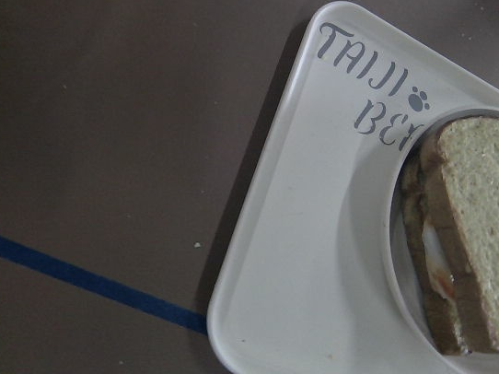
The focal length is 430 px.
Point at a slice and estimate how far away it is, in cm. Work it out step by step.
Location: (467, 182)
Edges: (466, 118), (466, 351)
Size in the image = 351 - 118 = 233 px
True size ≈ 15.7 cm
Distance = focal length × true size / size in the image = 430 × 15.7 / 233 = 29.0 cm
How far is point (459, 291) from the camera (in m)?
0.279
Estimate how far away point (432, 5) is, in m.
0.353
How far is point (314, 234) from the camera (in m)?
0.288
